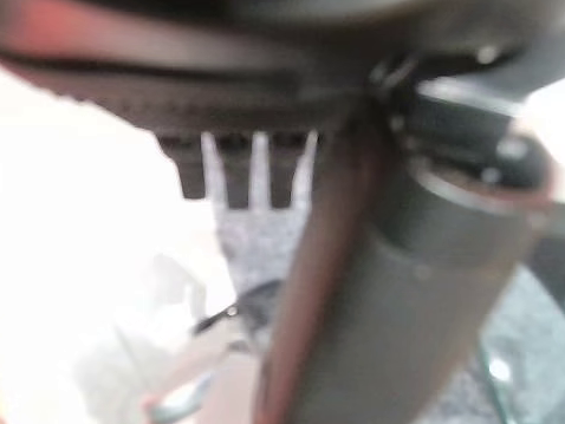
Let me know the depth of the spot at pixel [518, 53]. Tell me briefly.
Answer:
In this image, the depth of the spot at pixel [518, 53] is roughly 2.0 in.
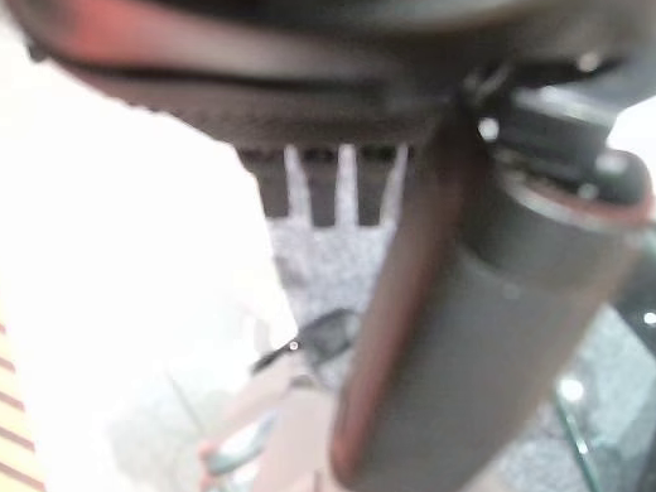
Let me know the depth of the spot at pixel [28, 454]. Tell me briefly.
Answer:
In this image, the depth of the spot at pixel [28, 454] is roughly 20.4 in.
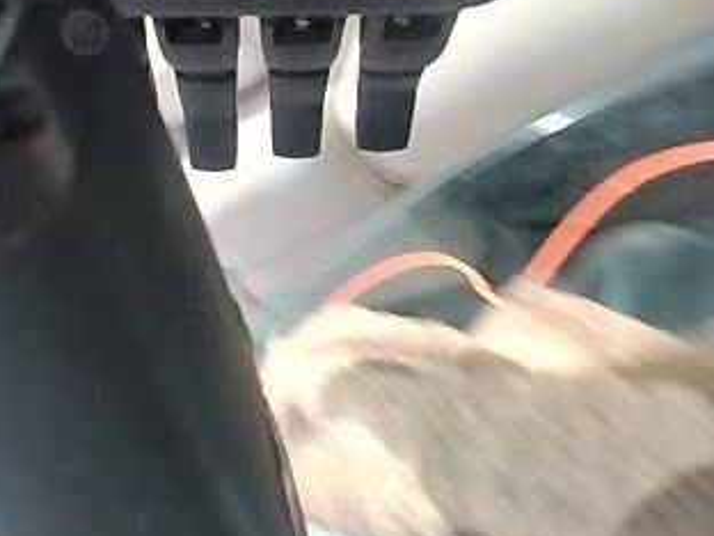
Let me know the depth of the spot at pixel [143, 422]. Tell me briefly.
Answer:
In this image, the depth of the spot at pixel [143, 422] is roughly 2.5 in.
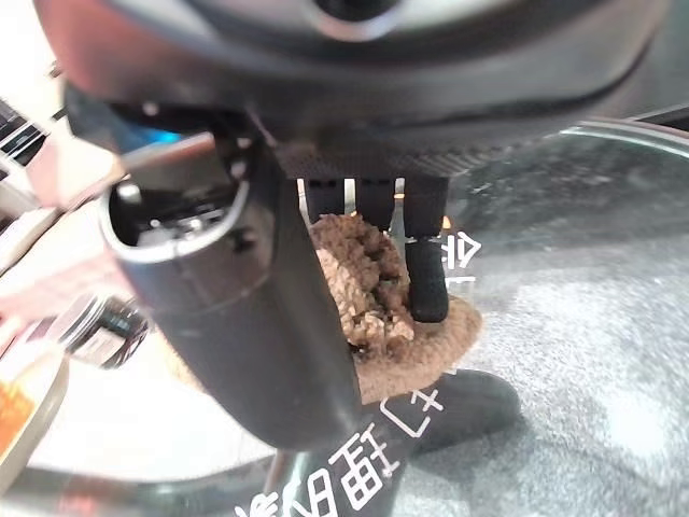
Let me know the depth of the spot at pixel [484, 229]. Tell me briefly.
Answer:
In this image, the depth of the spot at pixel [484, 229] is roughly 6.7 in.
